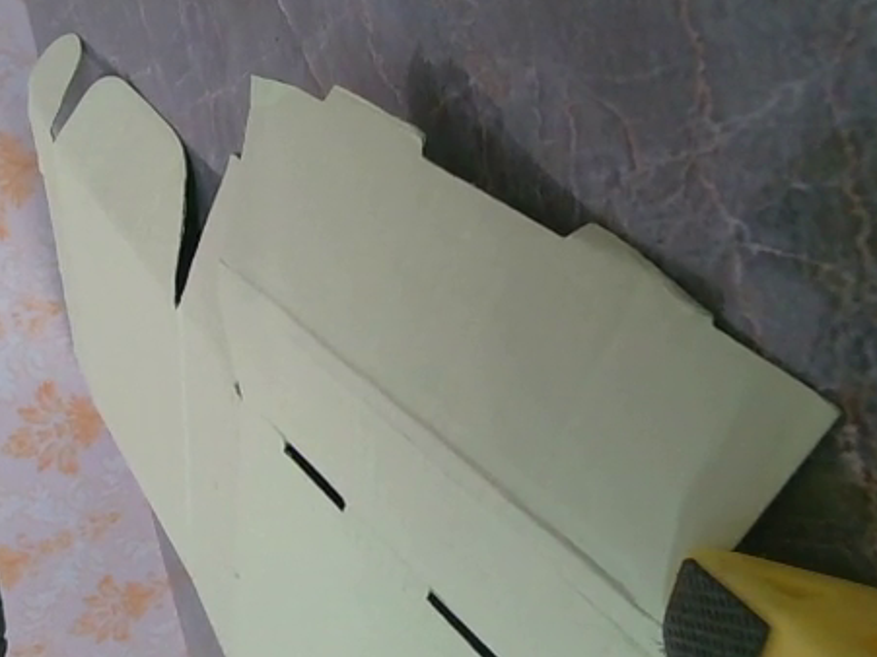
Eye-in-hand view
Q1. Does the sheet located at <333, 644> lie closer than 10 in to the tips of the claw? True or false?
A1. true

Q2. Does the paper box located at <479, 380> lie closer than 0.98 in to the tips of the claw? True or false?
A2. false

